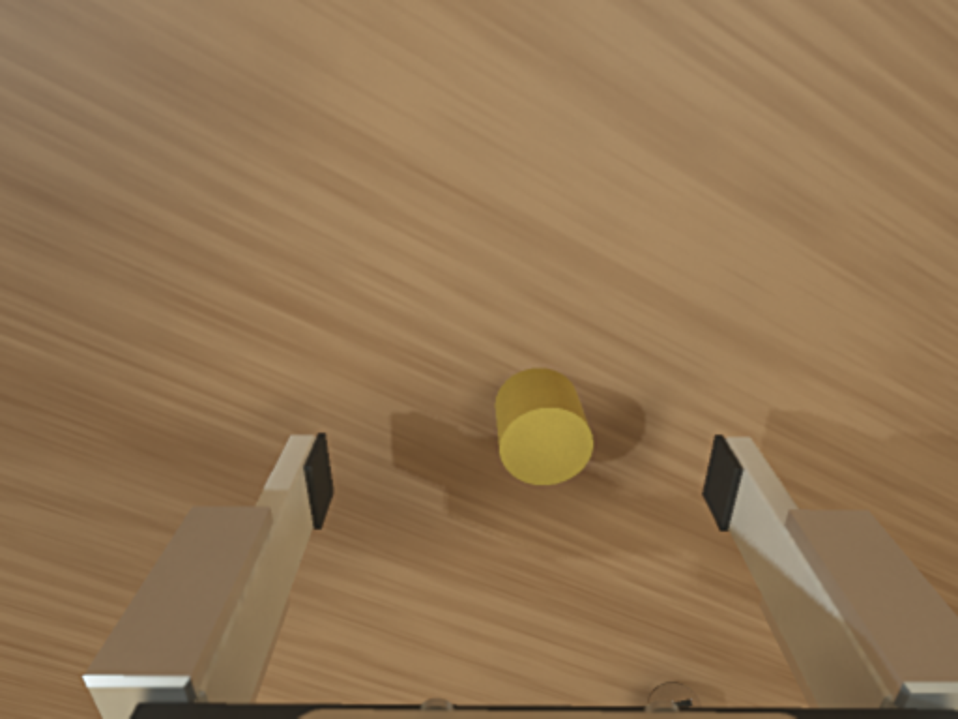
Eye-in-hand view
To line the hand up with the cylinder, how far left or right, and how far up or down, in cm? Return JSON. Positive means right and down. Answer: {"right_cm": 1, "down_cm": -1}
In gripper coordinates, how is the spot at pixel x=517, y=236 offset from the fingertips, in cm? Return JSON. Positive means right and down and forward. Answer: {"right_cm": 0, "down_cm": -6, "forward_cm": 3}
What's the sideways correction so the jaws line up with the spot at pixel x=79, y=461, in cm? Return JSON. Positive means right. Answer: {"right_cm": -15}
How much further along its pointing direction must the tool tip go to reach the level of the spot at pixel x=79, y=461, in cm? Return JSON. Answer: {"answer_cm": 2}
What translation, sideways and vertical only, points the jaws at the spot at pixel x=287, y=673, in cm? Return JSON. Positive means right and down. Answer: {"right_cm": -9, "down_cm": 13}
